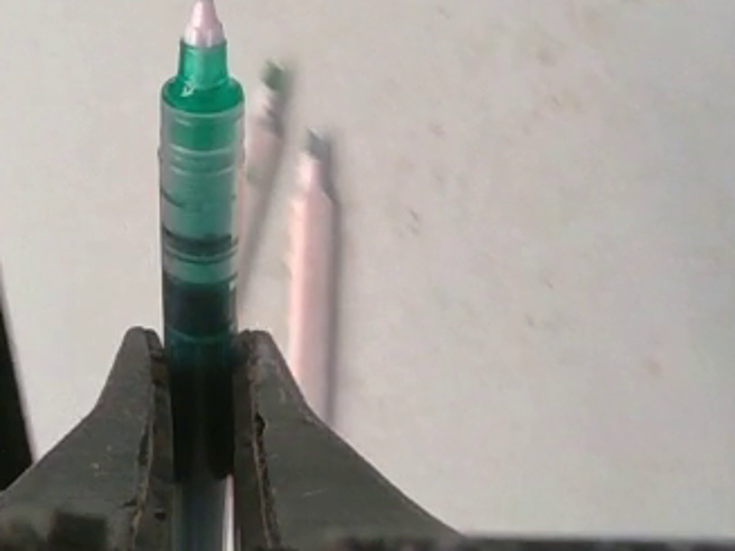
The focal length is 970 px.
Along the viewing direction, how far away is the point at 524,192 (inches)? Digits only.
11.0
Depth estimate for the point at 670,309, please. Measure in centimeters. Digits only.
26.8
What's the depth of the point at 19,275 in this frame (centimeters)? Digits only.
32.4
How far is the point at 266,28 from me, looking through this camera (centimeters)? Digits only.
30.6
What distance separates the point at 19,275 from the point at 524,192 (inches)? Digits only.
6.7
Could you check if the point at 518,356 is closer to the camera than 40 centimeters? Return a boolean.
True
